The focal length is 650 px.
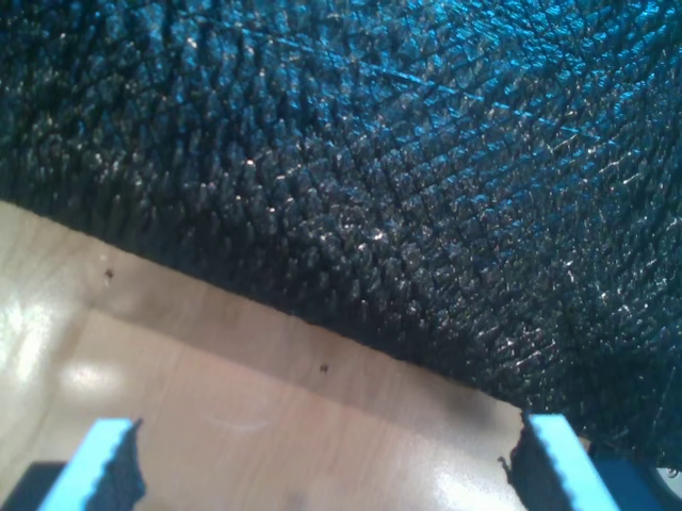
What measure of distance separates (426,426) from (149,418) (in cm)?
14.2

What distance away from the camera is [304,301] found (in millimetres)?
233

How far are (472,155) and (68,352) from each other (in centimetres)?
19.7

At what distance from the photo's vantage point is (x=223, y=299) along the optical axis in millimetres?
316

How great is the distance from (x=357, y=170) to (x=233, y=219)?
0.157ft

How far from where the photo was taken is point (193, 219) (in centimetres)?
22.0

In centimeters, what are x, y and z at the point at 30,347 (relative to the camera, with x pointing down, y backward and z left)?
(3.9, -29.1, 13.8)

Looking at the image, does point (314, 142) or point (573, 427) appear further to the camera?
point (573, 427)

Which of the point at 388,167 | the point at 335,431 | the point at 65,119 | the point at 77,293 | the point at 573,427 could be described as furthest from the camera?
the point at 335,431

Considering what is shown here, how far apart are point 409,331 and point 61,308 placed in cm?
16.0

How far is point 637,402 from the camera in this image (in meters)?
0.270

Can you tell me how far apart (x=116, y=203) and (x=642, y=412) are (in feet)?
0.728

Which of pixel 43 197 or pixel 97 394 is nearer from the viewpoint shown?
pixel 43 197

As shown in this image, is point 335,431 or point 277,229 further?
point 335,431

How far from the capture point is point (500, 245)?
25.1cm

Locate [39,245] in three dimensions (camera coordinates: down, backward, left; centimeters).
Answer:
(-0.7, -29.2, 13.5)

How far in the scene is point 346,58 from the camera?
0.236 m

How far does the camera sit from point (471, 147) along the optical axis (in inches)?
9.81

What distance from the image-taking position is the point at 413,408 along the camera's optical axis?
34.5 centimetres

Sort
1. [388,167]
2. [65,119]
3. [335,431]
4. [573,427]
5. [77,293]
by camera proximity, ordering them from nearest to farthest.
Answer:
[65,119]
[388,167]
[573,427]
[77,293]
[335,431]

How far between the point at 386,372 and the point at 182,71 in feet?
0.617

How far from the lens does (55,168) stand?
0.695 ft

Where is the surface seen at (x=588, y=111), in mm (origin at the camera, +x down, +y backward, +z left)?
(-61, -269, -101)
